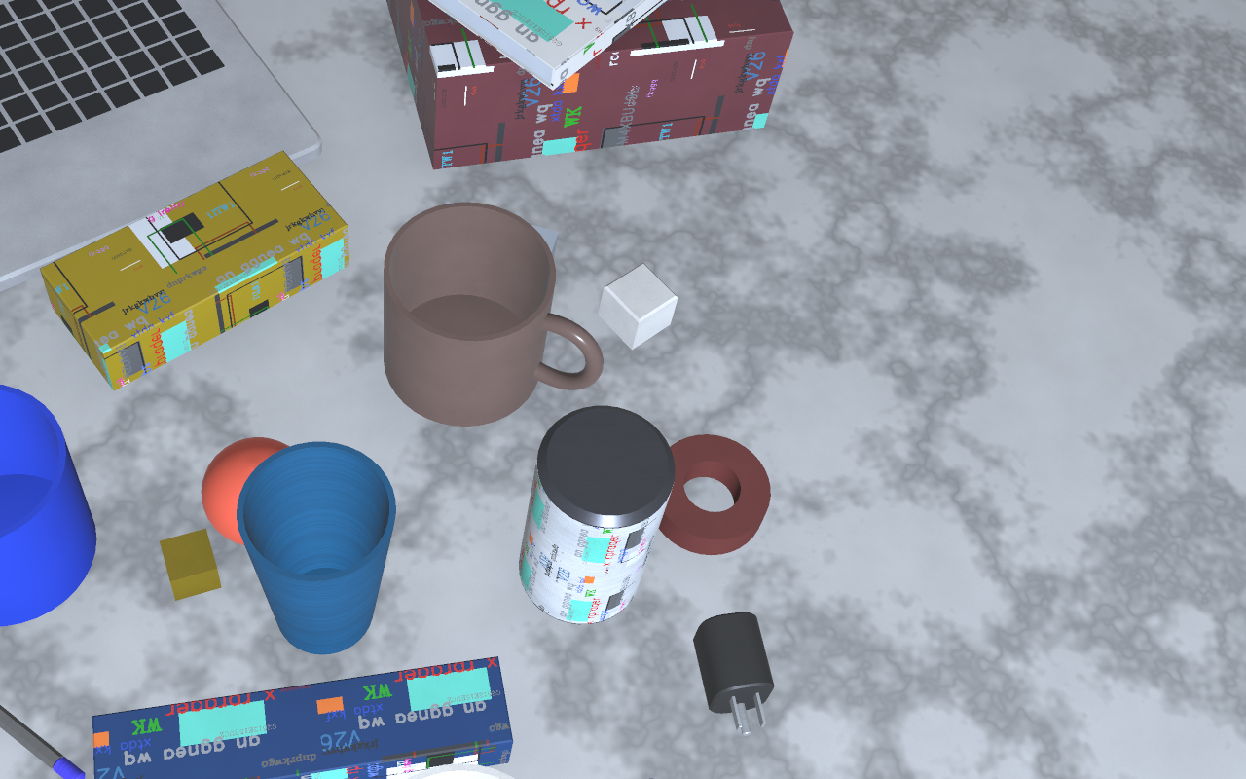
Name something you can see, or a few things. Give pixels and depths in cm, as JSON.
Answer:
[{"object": "cube", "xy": [637, 306], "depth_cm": 87.1}]

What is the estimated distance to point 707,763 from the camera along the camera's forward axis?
0.765m

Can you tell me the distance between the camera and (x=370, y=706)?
0.721 meters

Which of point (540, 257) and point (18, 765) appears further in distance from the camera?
point (540, 257)

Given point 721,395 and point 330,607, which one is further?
point 721,395

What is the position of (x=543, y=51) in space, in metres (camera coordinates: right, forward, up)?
(-0.046, 0.865, 0.195)

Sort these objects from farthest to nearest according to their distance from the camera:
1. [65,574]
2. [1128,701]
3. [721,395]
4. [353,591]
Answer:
[721,395]
[1128,701]
[65,574]
[353,591]

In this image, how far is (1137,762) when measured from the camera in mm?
797

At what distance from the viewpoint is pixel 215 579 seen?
76.9cm

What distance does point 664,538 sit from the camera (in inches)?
32.63

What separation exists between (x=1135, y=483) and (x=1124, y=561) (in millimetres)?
54

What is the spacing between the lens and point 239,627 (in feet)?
2.523

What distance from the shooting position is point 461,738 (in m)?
0.719

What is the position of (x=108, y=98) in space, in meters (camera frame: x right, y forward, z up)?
(-0.316, 0.923, 0.179)

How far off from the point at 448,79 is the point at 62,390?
280 millimetres

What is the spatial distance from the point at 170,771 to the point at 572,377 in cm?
29.6

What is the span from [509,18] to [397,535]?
30.7 centimetres

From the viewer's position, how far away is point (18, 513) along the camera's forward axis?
2.563 feet
